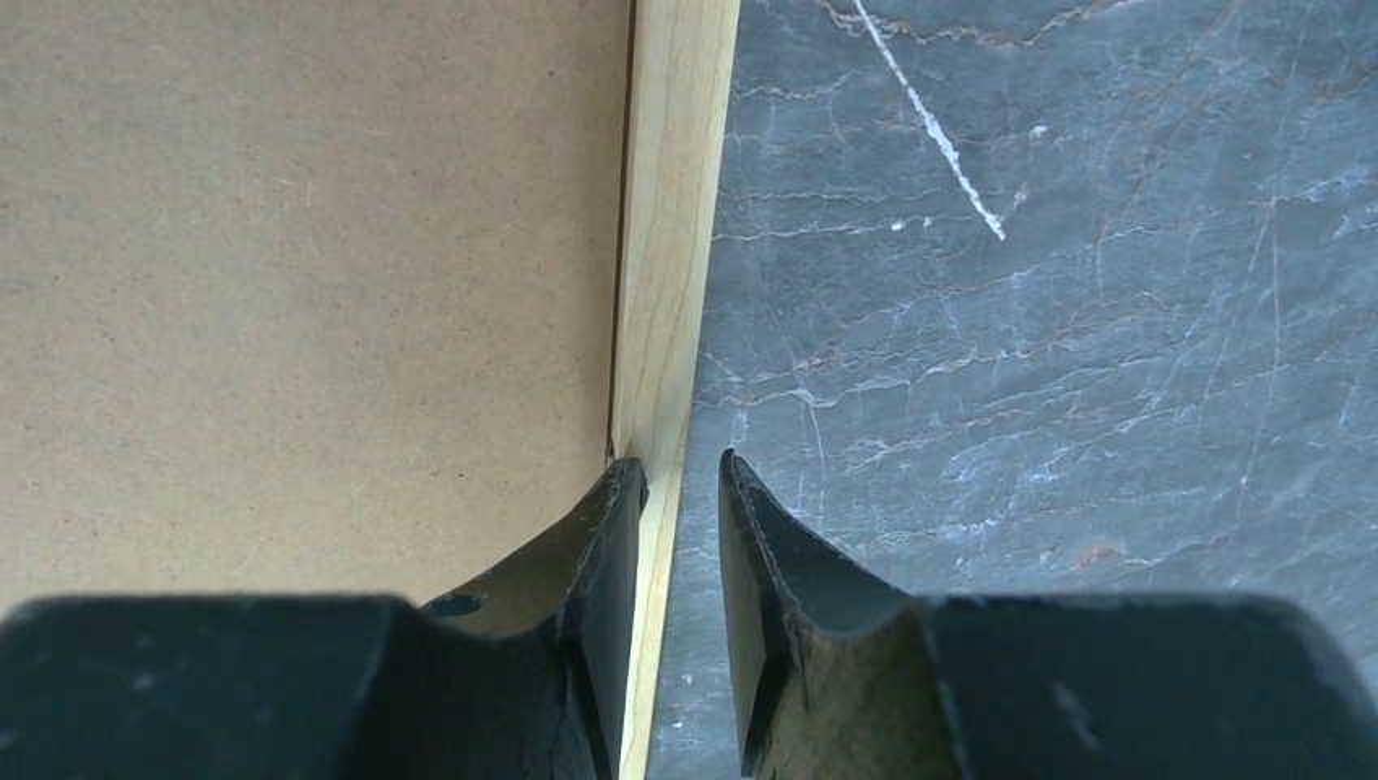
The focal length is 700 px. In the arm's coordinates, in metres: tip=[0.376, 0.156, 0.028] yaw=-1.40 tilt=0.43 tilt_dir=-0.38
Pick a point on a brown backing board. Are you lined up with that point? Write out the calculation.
Brown backing board: at (307, 174)
Going straight down, the gripper lands at: (668, 448)
Error right in the picture ≈ -0.060 m
Error up in the picture ≈ 0.063 m
Picture right, in the arm's axes = (cos(yaw), sin(yaw)) = (cos(-1.40), sin(-1.40)) = (0.170, -0.985)
Picture up, in the arm's axes = (-sin(yaw), cos(yaw)) = (0.985, 0.170)
Move = error right · picture right + error up · picture up = -0.060 · (0.170, -0.985) + 0.063 · (0.985, 0.170) = (0.052, 0.070) m
Target = tip + move = (0.376, 0.156) + (0.052, 0.070) = (0.428, 0.226) m
Length of the move = √(0.052² + 0.070²) = 0.087 m
Lined up (within 0.02 m)? 0.087 ≥ 0.02, so no
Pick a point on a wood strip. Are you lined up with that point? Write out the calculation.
Wood strip: at (696, 82)
Going straight down, the gripper lands at: (668, 448)
Error right in the picture ≈ 0.007 m
Error up in the picture ≈ 0.075 m
Picture right, in the arm's axes = (cos(yaw), sin(yaw)) = (cos(-1.40), sin(-1.40)) = (0.170, -0.985)
Picture up, in the arm's axes = (-sin(yaw), cos(yaw)) = (0.985, 0.170)
Move = error right · picture right + error up · picture up = 0.007 · (0.170, -0.985) + 0.075 · (0.985, 0.170) = (0.075, 0.006) m
Target = tip + move = (0.376, 0.156) + (0.075, 0.006) = (0.451, 0.162) m
Length of the move = √(0.075² + 0.006²) = 0.075 m
Lined up (within 0.02 m)? 0.075 ≥ 0.02, so no
